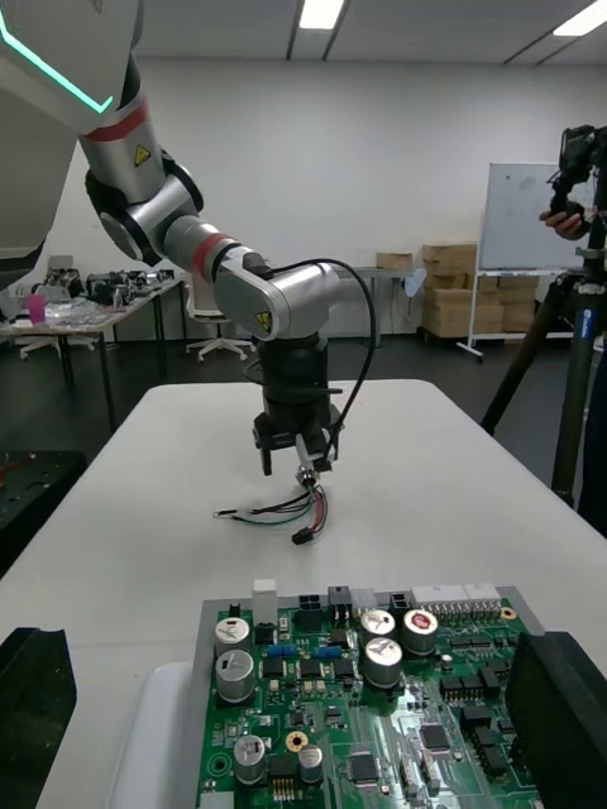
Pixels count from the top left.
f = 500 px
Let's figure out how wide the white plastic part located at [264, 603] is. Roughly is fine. I'd put it at 13 mm.
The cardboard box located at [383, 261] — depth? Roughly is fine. Looks like 5227 mm.
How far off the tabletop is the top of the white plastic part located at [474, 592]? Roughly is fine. Its top is 151 mm up.
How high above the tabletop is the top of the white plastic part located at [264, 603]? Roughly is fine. It reaches 165 mm.
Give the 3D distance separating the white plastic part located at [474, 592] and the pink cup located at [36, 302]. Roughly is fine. It's about 2592 mm.
